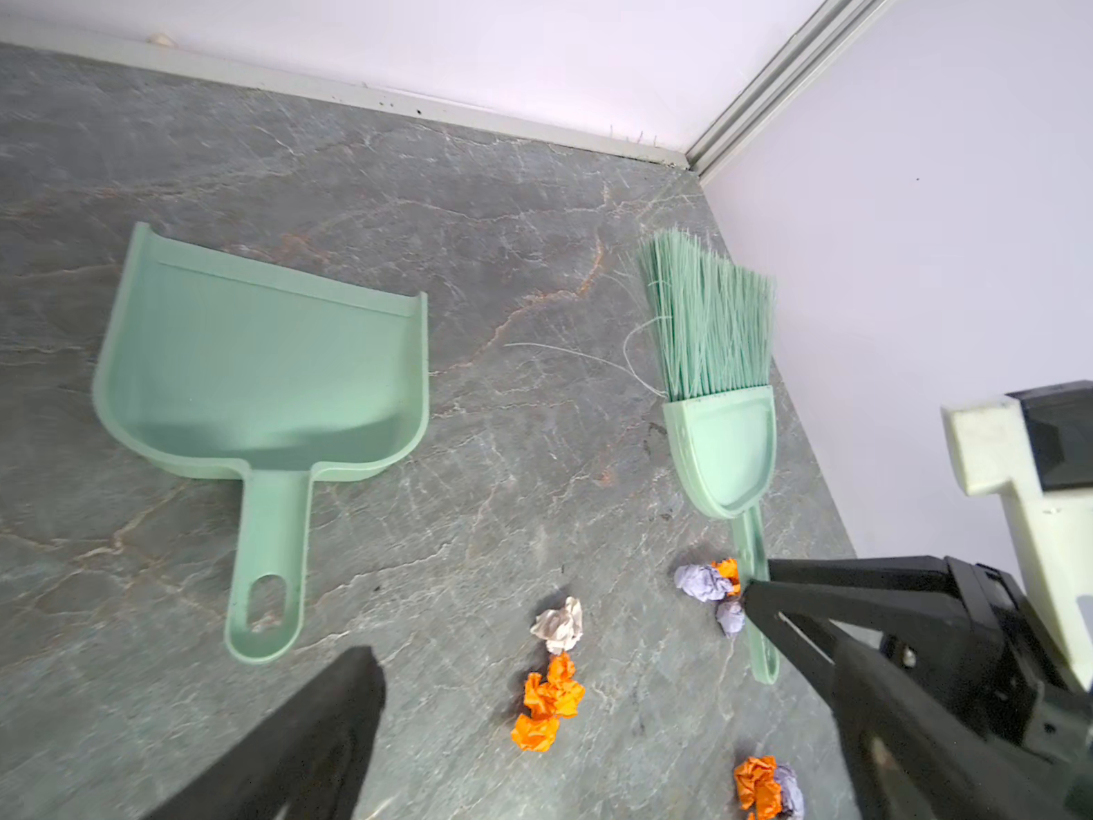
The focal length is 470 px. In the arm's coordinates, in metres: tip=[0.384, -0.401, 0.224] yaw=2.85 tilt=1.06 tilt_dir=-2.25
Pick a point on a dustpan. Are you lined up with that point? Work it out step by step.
Dustpan: at (261, 367)
Going straight down, the gripper lands at: (369, 670)
Offset right in the picture ≈ -0.086 m
Offset up in the picture ≈ 0.140 m
Picture right, in the arm's axes = (cos(yaw), sin(yaw)) = (cos(2.85), sin(2.85)) = (-0.958, 0.287)
Picture up, in the arm's axes = (-sin(yaw), cos(yaw)) = (-0.287, -0.958)
Move = offset right × picture right + offset up × picture up = -0.086 × (-0.958, 0.287) + 0.140 × (-0.287, -0.958) = (0.042, -0.159) m
New position = tip + move = (0.384, -0.401) + (0.042, -0.159) = (0.426, -0.560) m
Length of the move = √(0.042² + (-0.159)²) = 0.164 m
Lined up (within 0.02 m)? 0.164 ≥ 0.02, so no
